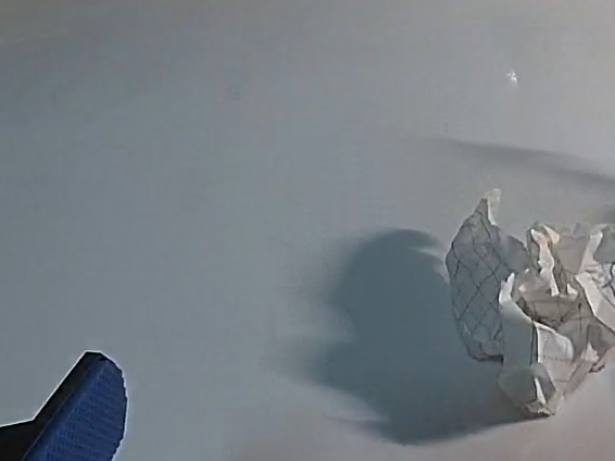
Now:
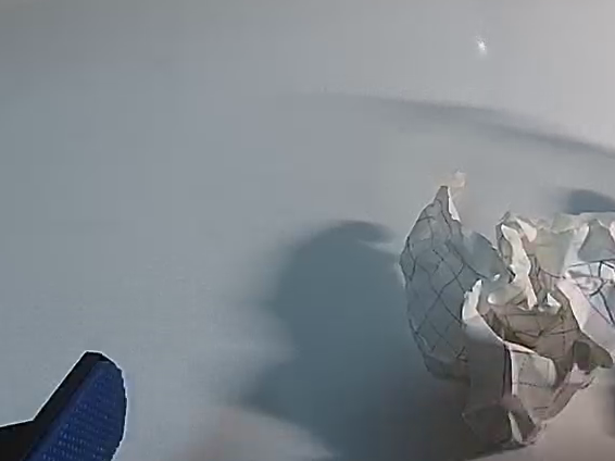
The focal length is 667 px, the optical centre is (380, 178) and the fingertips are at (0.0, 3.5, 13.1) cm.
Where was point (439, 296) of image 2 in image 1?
[478, 288]
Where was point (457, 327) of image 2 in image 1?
[494, 312]
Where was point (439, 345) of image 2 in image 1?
[477, 328]
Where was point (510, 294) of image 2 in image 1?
[537, 284]
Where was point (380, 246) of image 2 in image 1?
[428, 250]
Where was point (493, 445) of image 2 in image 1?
[522, 407]
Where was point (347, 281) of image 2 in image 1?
[397, 279]
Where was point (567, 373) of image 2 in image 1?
[583, 351]
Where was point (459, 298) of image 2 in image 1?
[495, 288]
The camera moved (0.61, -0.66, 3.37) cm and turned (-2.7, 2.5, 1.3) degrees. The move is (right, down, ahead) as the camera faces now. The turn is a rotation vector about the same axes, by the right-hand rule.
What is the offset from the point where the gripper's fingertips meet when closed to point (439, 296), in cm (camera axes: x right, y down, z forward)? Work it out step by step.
Match in image 1: (478, 288)
Lens distortion: small
Corrected for the turn = (478, 288) rotated by (2.7, -2.5, -1.3) degrees = (450, 254)
Parallax in y = 254 - 296 = -42 px
Pixels from centre = 254 - 178 = 76 px
Depth = (focal length × move down - pixels from centre × move ahead) / parallax = (667 × (-0.66) - 76 × 3.37) / (-42) = (-440.22 - 256.12) / (-42) = -696.34 / (-42) = 16.6 cm
Right of the camera = (x - centre x) × depth / focal length = (439 - 380) × 16.6 / 667 = 1.5 cm
Down from the camera = (y - centre y) × depth / focal length = (296 - 178) × 16.6 / 667 = 2.9 cm
From the fingertips = (right, down, depth) - fingertips = (1.5, 2.9, 16.6) - (0.0, 3.5, 13.1) = (1.5, -0.6, 3.5) cm
Between the fingers? no
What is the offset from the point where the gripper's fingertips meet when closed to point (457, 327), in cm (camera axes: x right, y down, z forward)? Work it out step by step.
Match in image 1: (494, 312)
Lens distortion: small
Corrected for the turn = (494, 312) rotated by (2.7, -2.5, -1.3) degrees = (466, 277)
Parallax in y = 277 - 327 = -50 px
Pixels from centre = 277 - 178 = 99 px
Depth = (focal length × move down - pixels from centre × move ahead) / parallax = (667 × (-0.66) - 99 × 3.37) / (-50) = (-440.22 - 333.63) / (-50) = -773.85 / (-50) = 15.5 cm
Right of the camera = (x - centre x) × depth / focal length = (457 - 380) × 15.5 / 667 = 1.8 cm
Down from the camera = (y - centre y) × depth / focal length = (327 - 178) × 15.5 / 667 = 3.5 cm
From the fingertips = (right, down, depth) - fingertips = (1.8, 3.5, 15.5) - (0.0, 3.5, 13.1) = (1.8, 0.0, 2.4) cm
Between the fingers? no
